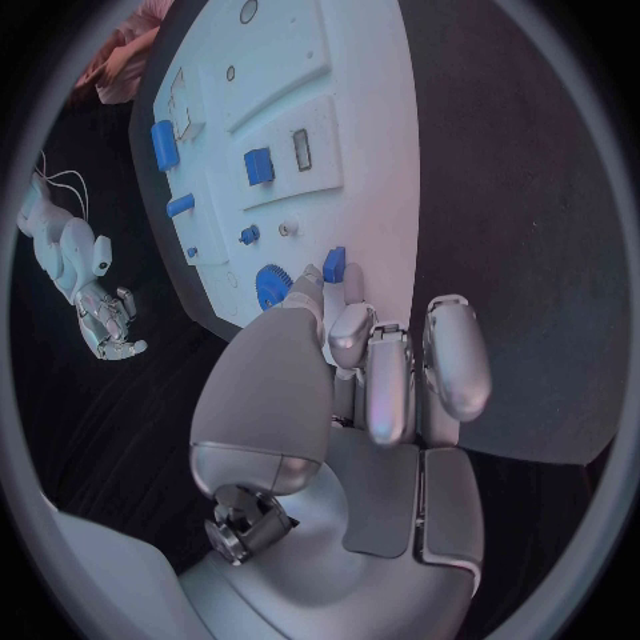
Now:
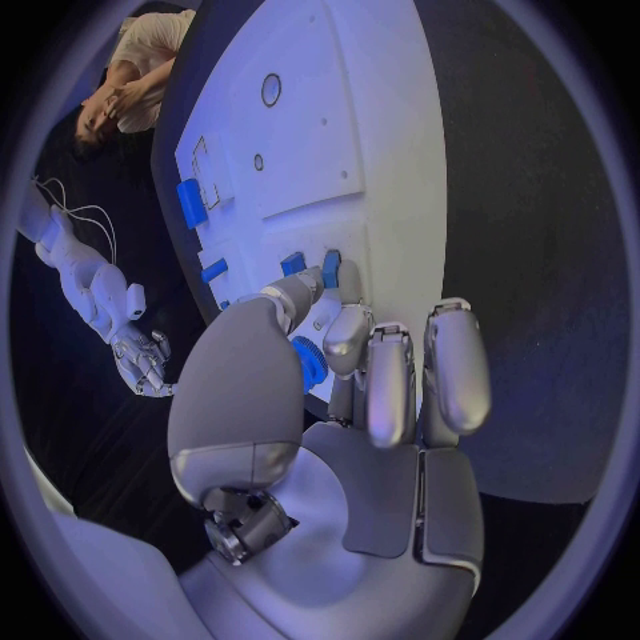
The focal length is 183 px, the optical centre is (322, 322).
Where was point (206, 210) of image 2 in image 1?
[176, 144]
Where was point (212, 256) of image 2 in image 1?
[181, 198]
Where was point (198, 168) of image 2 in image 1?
[173, 104]
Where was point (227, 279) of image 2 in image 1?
[193, 216]
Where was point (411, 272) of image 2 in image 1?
[384, 138]
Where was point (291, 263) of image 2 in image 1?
[253, 151]
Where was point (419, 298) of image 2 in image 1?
[396, 167]
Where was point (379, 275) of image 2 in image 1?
[349, 150]
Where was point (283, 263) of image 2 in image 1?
[245, 153]
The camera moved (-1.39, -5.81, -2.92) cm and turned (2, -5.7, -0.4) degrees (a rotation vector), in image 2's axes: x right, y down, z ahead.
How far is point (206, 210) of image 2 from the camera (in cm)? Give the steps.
Same point in image 1: (176, 144)
Lens distortion: too large to triangulate
Depth by eye ≈ 21.8 cm
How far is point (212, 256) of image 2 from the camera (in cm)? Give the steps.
Same point in image 1: (181, 198)
Lens distortion: too large to triangulate
Depth by eye ≈ 25.0 cm
